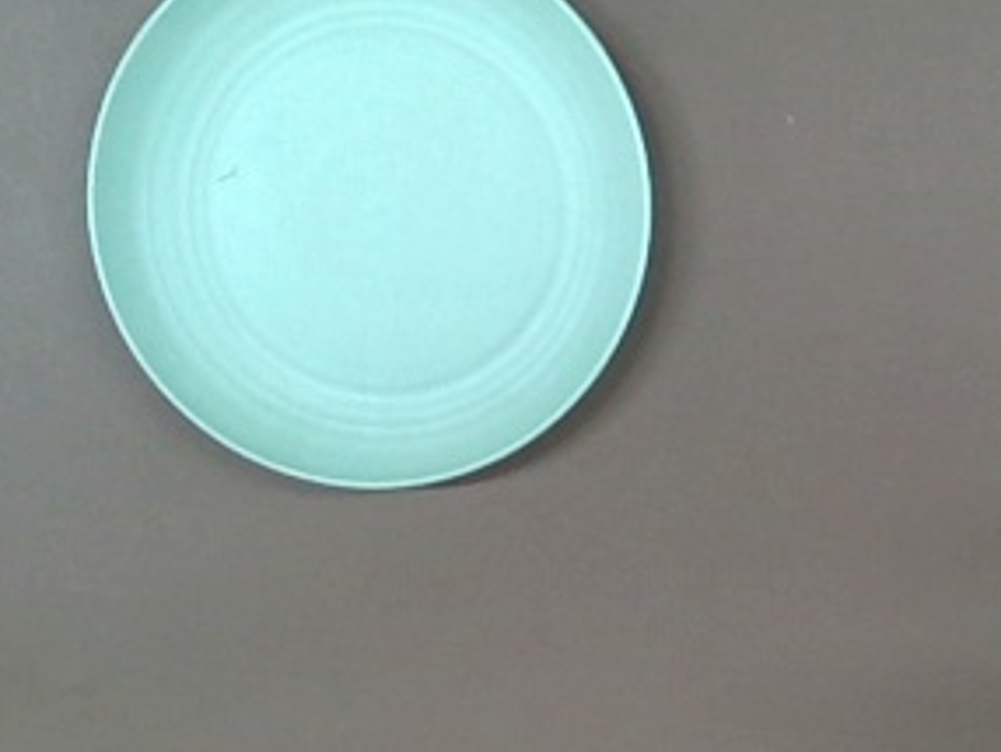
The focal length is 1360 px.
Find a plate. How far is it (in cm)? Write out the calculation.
Position in the image: (372, 211)
Edges: (89, 202), (649, 202)
Size in the image = 649 − 89 = 560 px
Real size ≈ 22.6 cm
Distance = focal length × real size / size in the image = 1360 × 22.6 / 560 = 54.9 cm
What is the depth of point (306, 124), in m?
0.56
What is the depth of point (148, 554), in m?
0.59
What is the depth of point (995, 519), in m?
0.58
